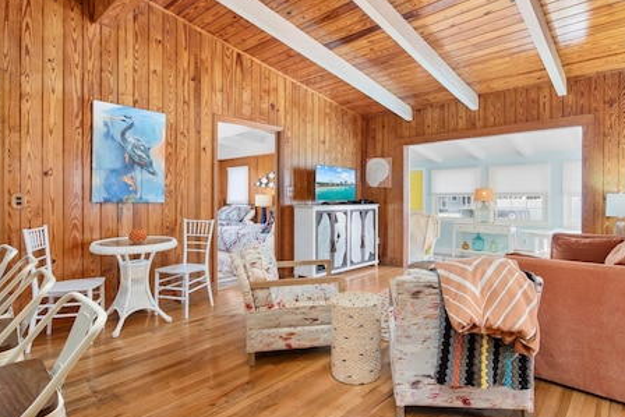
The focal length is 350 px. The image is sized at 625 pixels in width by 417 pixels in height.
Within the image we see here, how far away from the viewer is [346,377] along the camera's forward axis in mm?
2145

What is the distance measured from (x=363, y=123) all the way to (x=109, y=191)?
159 inches

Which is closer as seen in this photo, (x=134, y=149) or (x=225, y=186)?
(x=134, y=149)

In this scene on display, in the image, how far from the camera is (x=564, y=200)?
593 centimetres

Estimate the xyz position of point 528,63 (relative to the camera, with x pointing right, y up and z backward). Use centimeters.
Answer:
(251, 168, -379)

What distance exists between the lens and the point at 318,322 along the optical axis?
2.51 meters

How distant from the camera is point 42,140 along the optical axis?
10.8ft

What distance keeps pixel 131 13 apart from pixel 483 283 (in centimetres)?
401

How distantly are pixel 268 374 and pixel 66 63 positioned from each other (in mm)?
3226

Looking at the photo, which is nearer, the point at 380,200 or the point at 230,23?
the point at 230,23

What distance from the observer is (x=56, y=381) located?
92 cm

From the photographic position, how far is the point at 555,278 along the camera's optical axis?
1.90m

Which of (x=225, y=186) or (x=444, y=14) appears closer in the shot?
(x=444, y=14)

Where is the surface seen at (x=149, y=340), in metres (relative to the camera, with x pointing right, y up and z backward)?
(-1.26, -1.04, -2.96)

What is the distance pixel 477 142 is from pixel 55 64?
246 inches

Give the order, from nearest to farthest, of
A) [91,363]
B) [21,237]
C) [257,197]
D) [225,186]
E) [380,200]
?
1. [91,363]
2. [21,237]
3. [380,200]
4. [257,197]
5. [225,186]

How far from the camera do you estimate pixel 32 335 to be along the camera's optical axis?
124 centimetres

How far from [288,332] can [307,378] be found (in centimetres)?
34

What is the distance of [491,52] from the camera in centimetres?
370

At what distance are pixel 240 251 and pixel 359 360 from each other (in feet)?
3.63

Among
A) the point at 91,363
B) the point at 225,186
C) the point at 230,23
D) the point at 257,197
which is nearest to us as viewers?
the point at 91,363

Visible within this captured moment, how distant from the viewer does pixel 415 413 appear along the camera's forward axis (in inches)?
72.6

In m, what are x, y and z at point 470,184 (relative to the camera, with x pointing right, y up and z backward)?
(3.40, 0.51, -7.13)
